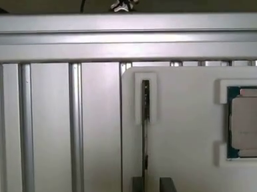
What's the length of the vector from the ram seen at 146,117 to the aluminium rail seen at 133,37 in inches? Tell me briefly.
Answer: Roughly 2.6 inches in a straight line.
What's the length of the vector from the point at 236,160 to the point at 6,128 in inches? Tell me briefly.
Answer: Just about 7.0 inches.
Compare the depth of the point at 40,162 and the ram seen at 146,117; which is closer to the camera? Answer in a sentence.
Answer: The ram seen at 146,117 sits closer.
Estimate the distance between the camera and the aluminium rail seen at 133,37. Give it in inches. Tell me briefly.
Answer: Approximately 8.1 inches.
distance camera the point at 6,128
Give it in inches. Tell me briefly.
Answer: 8.2 inches, roughly.
Quick one: depth of the point at 139,148 in inches? Tell me briefly.
Answer: Maybe 8.0 inches.
Checking: how far is the point at 236,160 from my camera right now in inches? Tell me briefly.
Answer: About 7.6 inches.
Along the viewing direction, how far away is the point at 192,154 in inches? Tell me briefly.
Answer: Approximately 7.9 inches.
